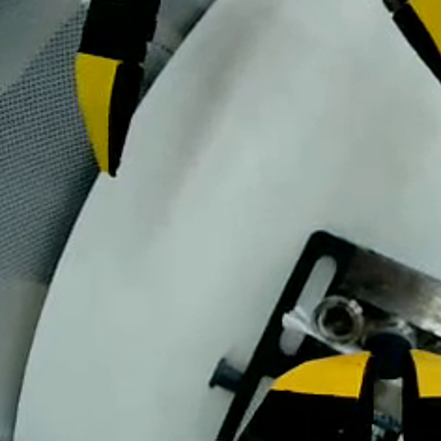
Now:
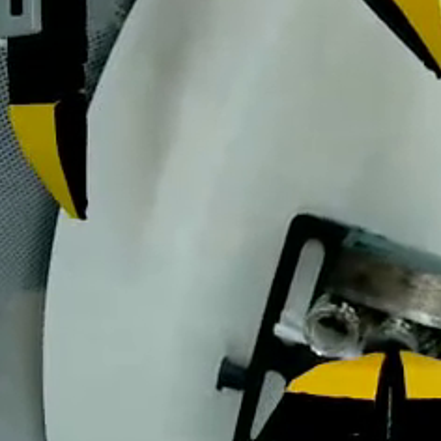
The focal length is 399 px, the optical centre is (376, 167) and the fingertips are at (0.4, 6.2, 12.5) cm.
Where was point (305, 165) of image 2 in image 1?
[328, 187]
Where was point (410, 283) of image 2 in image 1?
[415, 288]
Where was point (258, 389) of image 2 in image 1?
[250, 394]
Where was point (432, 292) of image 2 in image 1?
[435, 300]
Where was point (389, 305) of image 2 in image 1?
[393, 307]
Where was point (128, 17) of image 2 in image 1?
[185, 38]
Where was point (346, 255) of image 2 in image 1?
[359, 259]
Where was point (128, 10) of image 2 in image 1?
[185, 34]
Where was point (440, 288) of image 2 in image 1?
out of view
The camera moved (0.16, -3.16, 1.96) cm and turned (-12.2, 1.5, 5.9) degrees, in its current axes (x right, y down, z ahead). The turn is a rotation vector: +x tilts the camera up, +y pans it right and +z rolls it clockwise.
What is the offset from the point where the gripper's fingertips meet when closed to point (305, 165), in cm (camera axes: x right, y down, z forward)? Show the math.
Same point in image 1: (328, 187)
Lens distortion: small
With the camera's turn undone = (328, 187) rotated by (12.2, -1.5, -5.9) degrees = (315, 107)
Shift in y = 107 - 165 = -58 px
Pixels from centre = 107 - 167 = -60 px
Depth = (focal length * move down - pixels from centre * move ahead) / shift = (399 * (-3.16) - (-60) * 1.96) / (-58) = (-1260.84 - (-117.6)) / (-58) = -1143.24 / (-58) = 19.7 cm
Right of the camera = (x - centre x) * depth / focal length = (305 - 376) * 19.7 / 399 = -3.5 cm
Down from the camera = (y - centre y) * depth / focal length = (165 - 167) * 19.7 / 399 = -0.1 cm
From the fingertips = (right, down, depth) - fingertips = (-3.5, -0.1, 19.7) - (0.4, 6.2, 12.5) = (-3.9, -6.3, 7.2) cm
If I closed now, would that point be between the fingertips? no
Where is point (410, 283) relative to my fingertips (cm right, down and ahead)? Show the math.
Same point in image 1: (415, 288)
Lens distortion: small
With the camera's turn undone = (415, 288) rotated by (12.2, -1.5, -5.9) degrees = (411, 196)
Shift in y = 196 - 283 = -87 px
Pixels from centre = 196 - 167 = 29 px
Depth = (focal length * move down - pixels from centre * move ahead) / shift = (399 * (-3.16) - 29 * 1.96) / (-87) = (-1260.84 - 56.84) / (-87) = -1317.68 / (-87) = 15.1 cm
Right of the camera ~ 1.3 cm
Down from the camera ~ 4.6 cm
From the fingertips = (right, down, depth) - fingertips = (1.3, 4.6, 15.1) - (0.4, 6.2, 12.5) = (0.9, -1.6, 2.6) cm
If I closed now, would that point be between the fingertips? no
